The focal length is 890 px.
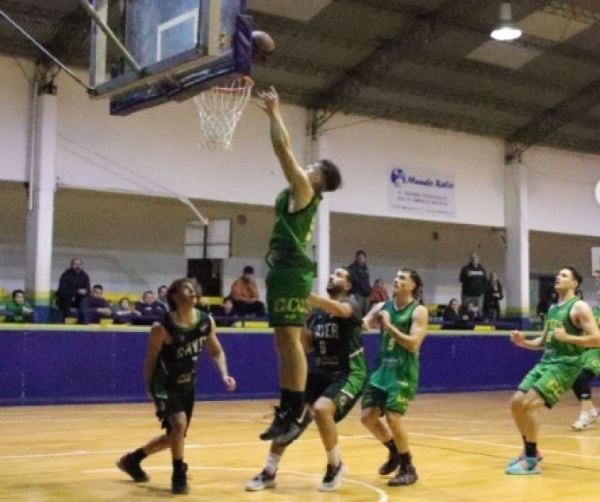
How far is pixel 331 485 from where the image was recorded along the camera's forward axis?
23.4 feet

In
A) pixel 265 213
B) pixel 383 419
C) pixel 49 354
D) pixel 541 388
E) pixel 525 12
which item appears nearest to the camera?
pixel 541 388

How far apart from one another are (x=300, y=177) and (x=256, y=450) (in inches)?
188

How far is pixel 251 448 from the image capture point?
10000mm

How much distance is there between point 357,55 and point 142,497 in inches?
608

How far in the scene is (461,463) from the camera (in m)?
8.91

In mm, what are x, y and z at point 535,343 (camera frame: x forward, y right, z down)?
(8867, 2357, 926)

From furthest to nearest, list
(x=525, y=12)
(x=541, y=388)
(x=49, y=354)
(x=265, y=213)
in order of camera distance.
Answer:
(x=265, y=213) → (x=525, y=12) → (x=49, y=354) → (x=541, y=388)

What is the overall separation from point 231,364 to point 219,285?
4.97m

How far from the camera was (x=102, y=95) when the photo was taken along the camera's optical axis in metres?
8.13

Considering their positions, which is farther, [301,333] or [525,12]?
[525,12]

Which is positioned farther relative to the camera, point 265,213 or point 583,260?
point 583,260

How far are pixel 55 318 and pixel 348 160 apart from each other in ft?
27.4

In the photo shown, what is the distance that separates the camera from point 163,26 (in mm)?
7777

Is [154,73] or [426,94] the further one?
[426,94]

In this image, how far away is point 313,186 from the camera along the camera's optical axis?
20.4 ft

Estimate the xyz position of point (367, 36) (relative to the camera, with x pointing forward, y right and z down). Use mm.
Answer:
(19812, 1516, -4798)

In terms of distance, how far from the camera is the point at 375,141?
2302 centimetres

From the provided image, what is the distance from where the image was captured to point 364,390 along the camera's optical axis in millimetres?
8023

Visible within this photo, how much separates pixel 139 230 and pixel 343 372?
50.3 ft

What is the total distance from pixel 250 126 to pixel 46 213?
5393 mm

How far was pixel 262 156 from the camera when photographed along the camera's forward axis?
69.8 feet

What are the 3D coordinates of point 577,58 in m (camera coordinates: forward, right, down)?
(21.72, 6.80, -4.73)
